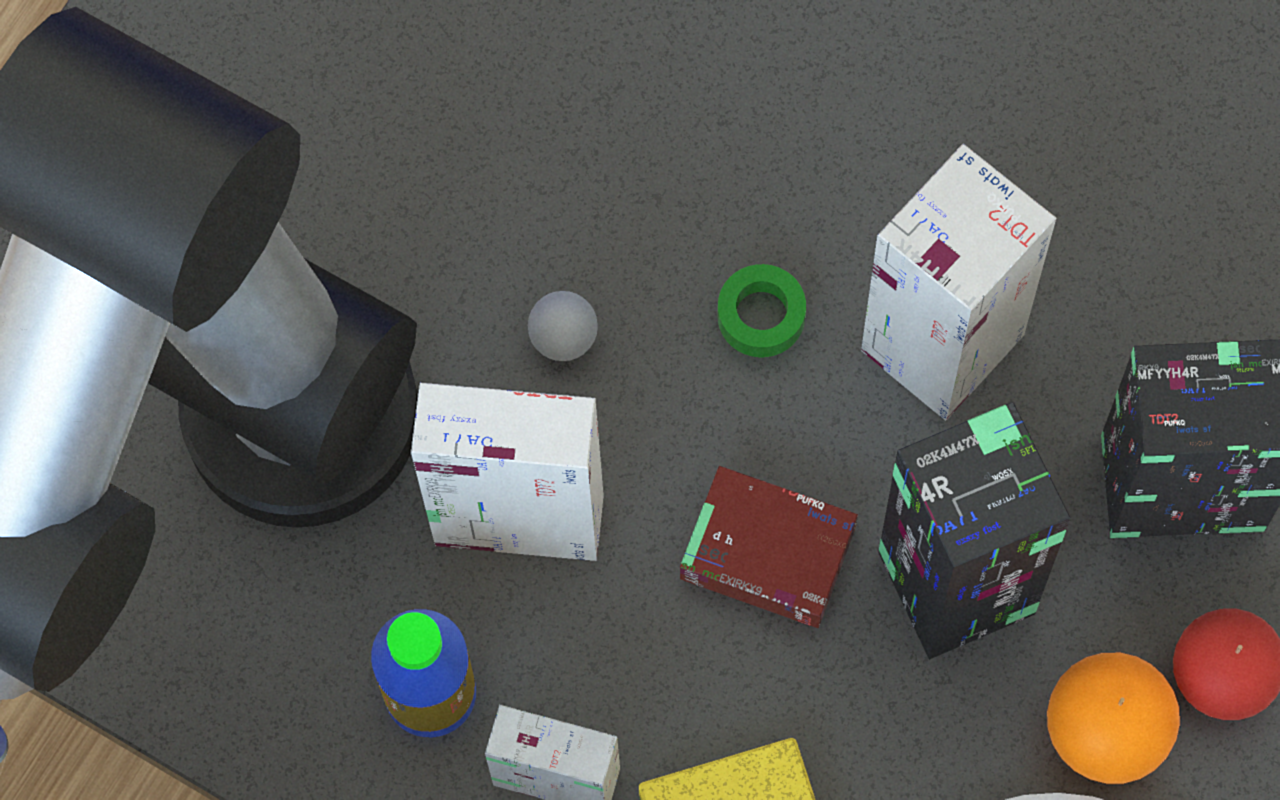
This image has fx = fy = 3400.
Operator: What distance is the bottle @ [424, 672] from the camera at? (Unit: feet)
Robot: 6.3ft from the camera.
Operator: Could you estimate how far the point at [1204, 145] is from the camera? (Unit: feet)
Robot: I'd estimate 7.0ft.
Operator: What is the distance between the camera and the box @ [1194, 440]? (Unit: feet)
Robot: Somewhere near 6.2ft.
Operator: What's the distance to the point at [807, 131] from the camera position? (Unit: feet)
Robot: 7.0ft from the camera.
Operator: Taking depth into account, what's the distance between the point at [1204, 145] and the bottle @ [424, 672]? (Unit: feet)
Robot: 2.0ft
